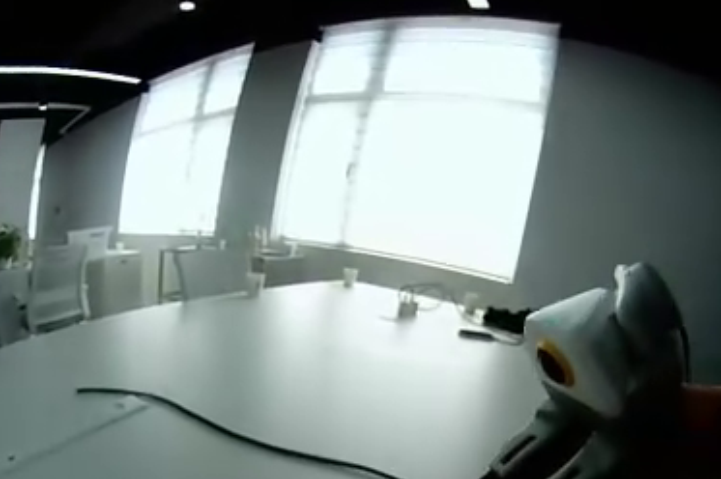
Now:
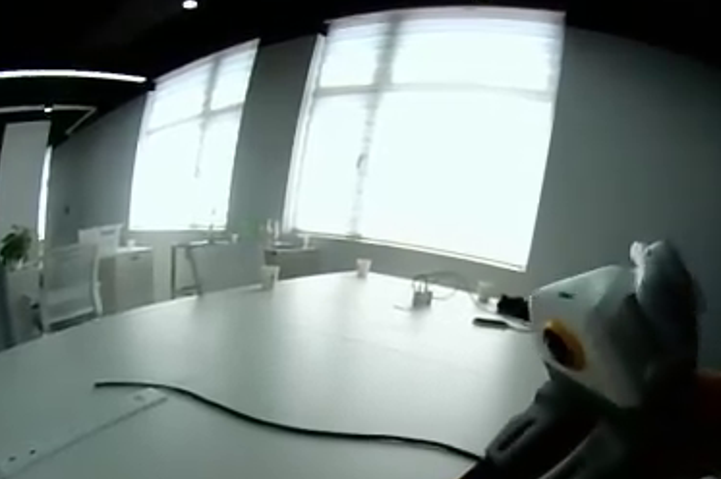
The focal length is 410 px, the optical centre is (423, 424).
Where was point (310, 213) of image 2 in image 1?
[298, 220]
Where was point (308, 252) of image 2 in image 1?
[295, 259]
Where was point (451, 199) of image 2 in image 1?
[439, 210]
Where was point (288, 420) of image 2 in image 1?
[270, 432]
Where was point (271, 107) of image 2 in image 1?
[263, 112]
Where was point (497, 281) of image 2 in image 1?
[484, 292]
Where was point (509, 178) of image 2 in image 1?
[498, 189]
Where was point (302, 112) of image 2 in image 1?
[294, 119]
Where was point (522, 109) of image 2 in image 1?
[513, 119]
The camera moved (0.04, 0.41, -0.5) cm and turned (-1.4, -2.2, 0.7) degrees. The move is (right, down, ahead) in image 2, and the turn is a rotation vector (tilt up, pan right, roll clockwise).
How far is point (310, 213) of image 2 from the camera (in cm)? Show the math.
In image 1: (298, 220)
Lens distortion: too large to triangulate
Estimated depth ≈ 281.2 cm
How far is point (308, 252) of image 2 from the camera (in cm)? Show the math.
In image 1: (295, 259)
Lens distortion: too large to triangulate
Estimated depth ≈ 265.3 cm
